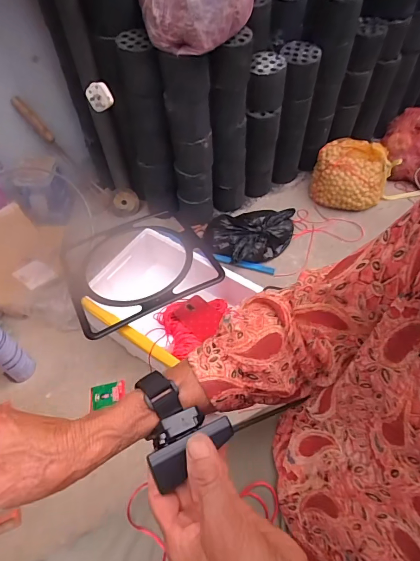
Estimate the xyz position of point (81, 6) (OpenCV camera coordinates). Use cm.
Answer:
(-26.9, -57.3, 77.2)

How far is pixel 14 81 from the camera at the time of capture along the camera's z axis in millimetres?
941

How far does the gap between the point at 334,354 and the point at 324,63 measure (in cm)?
94.0

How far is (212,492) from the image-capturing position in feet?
0.79

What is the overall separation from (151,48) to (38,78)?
38.3 centimetres

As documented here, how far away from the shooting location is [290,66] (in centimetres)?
90.1

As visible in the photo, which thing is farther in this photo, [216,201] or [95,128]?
[216,201]

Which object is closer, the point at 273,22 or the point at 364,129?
the point at 273,22

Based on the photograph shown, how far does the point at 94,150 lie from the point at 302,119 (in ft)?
2.03

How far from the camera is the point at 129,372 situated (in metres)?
0.88

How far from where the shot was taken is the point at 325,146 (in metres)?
1.12

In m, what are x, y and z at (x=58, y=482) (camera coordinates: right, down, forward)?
(-0.108, 0.144, 0.263)

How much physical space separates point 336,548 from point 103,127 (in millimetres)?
1021

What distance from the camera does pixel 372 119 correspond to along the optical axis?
3.909 feet

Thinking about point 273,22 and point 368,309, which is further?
point 273,22

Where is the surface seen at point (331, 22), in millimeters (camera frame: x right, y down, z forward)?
(299, -636, 910)

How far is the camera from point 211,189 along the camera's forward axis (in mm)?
1039

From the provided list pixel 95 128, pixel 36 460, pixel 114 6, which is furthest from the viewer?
pixel 95 128

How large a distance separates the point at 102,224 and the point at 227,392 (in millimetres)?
932

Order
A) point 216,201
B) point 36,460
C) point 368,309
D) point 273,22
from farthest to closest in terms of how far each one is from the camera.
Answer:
point 216,201
point 273,22
point 368,309
point 36,460

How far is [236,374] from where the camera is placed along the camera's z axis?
1.048 feet

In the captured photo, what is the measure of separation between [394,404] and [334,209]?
3.054ft

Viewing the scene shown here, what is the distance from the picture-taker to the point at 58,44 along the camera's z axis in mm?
887
